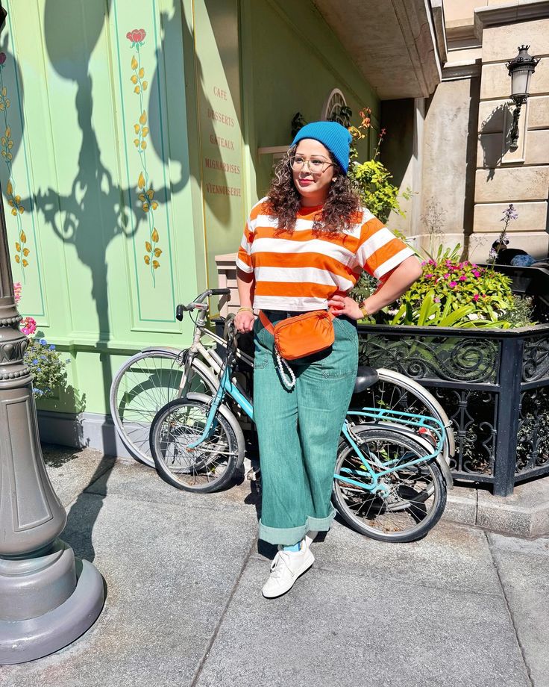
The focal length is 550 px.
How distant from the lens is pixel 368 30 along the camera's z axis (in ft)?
21.6

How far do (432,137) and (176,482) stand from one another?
10.3 m

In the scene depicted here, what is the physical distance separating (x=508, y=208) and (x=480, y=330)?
327 inches

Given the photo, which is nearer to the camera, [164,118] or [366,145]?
[164,118]

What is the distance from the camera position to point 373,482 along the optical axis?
114 inches

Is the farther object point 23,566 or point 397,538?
point 397,538

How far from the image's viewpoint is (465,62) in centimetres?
1086

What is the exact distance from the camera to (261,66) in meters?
4.49

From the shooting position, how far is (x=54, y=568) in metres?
2.25

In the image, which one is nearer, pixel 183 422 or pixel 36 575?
pixel 36 575

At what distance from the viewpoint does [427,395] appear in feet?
9.95

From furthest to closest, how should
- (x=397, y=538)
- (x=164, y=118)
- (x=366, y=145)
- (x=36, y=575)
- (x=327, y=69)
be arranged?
(x=366, y=145) → (x=327, y=69) → (x=164, y=118) → (x=397, y=538) → (x=36, y=575)

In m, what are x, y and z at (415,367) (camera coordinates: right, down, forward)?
(0.83, 0.14, 3.22)

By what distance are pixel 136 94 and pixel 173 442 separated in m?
2.27

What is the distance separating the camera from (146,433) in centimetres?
399

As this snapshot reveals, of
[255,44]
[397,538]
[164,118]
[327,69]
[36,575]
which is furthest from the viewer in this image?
[327,69]

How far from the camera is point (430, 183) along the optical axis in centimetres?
1157

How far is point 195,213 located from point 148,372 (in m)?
1.18

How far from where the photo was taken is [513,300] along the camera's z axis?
3.88 meters

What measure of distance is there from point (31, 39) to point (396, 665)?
4328 mm

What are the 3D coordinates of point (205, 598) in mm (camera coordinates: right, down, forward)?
(-320, 1182, 2533)

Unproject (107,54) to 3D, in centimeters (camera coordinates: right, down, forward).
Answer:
(-109, -190, 358)

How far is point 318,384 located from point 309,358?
126 mm
